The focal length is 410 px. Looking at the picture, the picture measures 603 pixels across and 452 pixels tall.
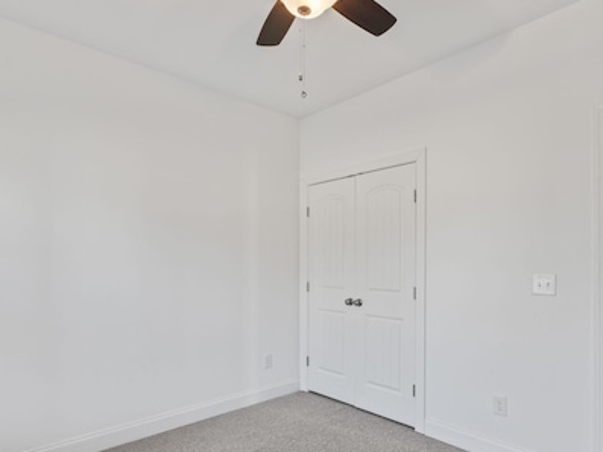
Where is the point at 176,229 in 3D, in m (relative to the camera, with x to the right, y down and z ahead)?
(-0.94, 0.05, 3.21)

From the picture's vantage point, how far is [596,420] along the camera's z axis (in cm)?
198

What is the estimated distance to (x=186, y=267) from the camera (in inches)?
127

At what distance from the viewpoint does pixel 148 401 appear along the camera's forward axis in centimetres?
295

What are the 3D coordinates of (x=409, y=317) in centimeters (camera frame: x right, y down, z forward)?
(82, 70, 299)

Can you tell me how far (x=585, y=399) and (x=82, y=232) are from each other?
3.17 m

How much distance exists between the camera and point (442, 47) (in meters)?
2.76

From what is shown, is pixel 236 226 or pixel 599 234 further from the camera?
pixel 236 226

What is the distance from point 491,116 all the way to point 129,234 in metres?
2.57

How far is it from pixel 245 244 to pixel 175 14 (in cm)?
176

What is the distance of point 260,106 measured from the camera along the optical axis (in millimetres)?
3829

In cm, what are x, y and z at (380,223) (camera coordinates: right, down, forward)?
(65, -1, 328)

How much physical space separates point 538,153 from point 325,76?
1.62 meters

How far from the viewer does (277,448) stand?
2.63m

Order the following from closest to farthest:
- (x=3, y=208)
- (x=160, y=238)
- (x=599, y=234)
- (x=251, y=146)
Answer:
(x=599, y=234) → (x=3, y=208) → (x=160, y=238) → (x=251, y=146)

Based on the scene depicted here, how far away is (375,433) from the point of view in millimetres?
2832

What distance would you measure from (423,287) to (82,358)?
92.7 inches

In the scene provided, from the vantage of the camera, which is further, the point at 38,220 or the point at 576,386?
the point at 38,220

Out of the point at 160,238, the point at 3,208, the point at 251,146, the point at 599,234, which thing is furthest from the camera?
the point at 251,146

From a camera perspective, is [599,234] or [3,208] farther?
[3,208]

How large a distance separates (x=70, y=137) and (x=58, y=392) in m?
1.63

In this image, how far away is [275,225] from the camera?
12.6ft

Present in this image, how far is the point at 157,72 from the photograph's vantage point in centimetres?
323
